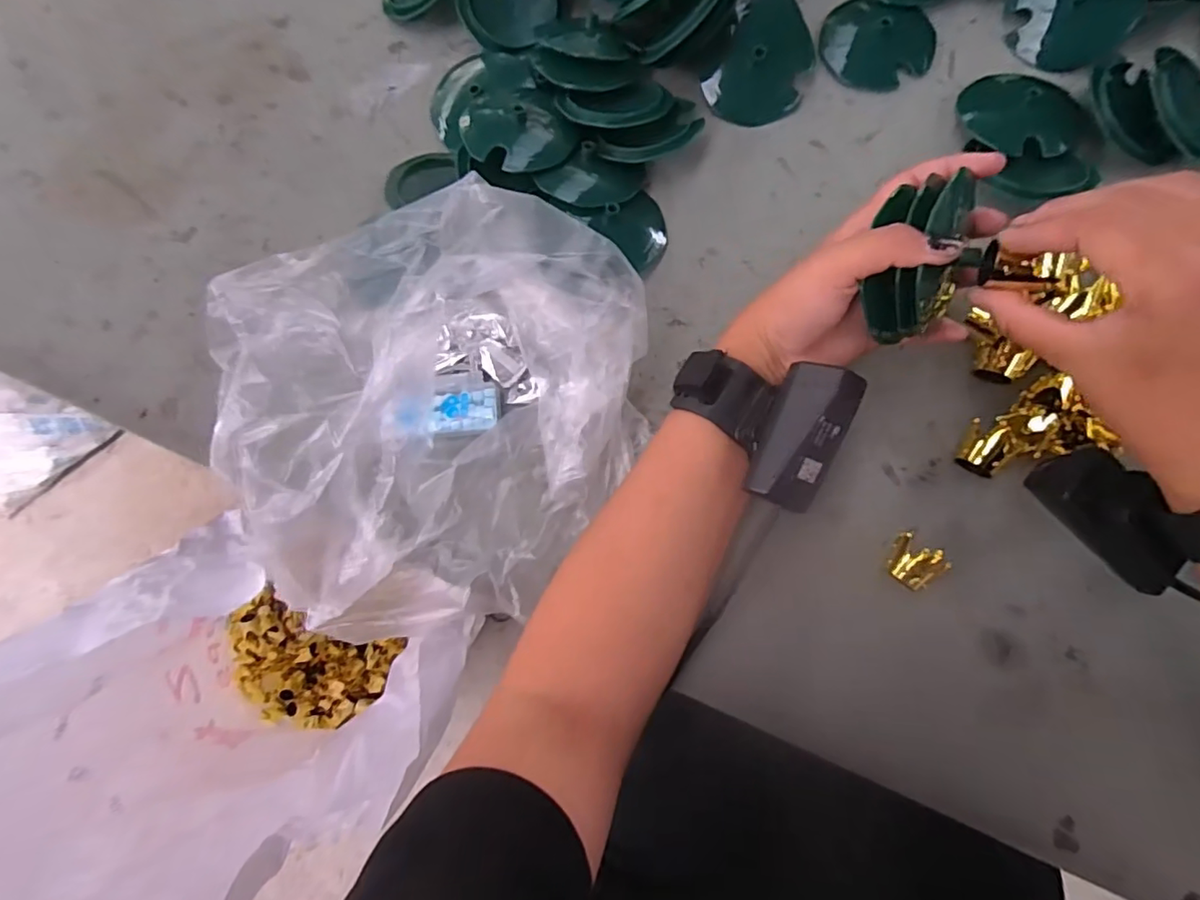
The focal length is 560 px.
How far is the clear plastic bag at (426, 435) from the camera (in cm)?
29.8
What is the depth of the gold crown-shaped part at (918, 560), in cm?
30.7
